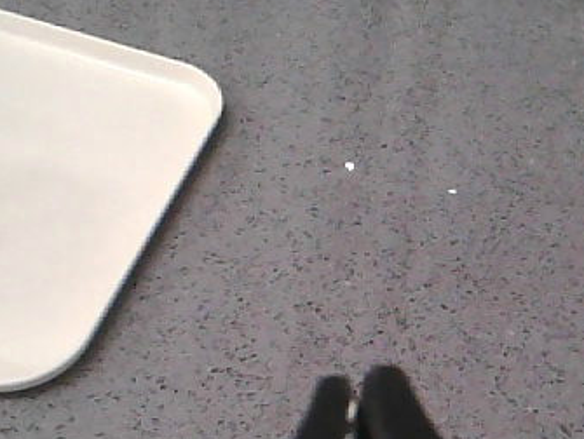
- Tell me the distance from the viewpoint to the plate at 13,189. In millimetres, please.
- The depth is 430 mm.
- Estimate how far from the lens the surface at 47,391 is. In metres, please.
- 0.361 m from the camera.
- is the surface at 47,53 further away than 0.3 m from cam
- yes
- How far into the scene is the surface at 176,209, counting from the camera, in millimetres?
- 434 mm, roughly.
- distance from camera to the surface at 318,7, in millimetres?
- That's 567 mm.
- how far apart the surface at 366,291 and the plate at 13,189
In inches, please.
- Just about 7.1 in.
